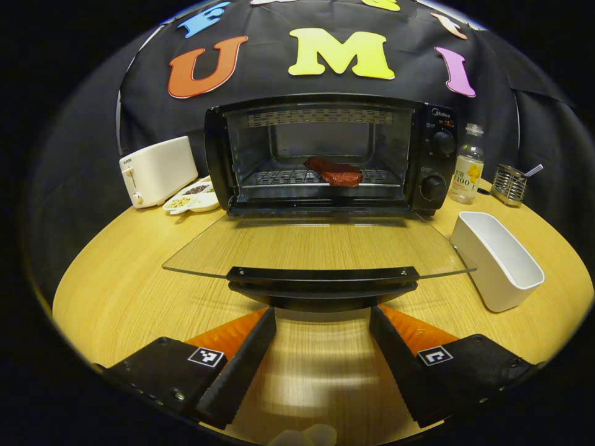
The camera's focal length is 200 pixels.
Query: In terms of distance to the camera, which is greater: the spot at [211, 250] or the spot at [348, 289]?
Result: the spot at [211, 250]
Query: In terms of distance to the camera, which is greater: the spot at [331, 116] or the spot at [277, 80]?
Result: the spot at [277, 80]
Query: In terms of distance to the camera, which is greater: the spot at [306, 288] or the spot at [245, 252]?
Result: the spot at [245, 252]
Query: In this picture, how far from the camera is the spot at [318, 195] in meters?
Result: 0.252 m
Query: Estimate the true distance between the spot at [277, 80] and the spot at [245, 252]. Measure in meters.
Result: 0.556 m
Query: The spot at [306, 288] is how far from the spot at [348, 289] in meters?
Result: 0.026 m
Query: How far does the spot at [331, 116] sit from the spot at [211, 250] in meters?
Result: 0.266 m
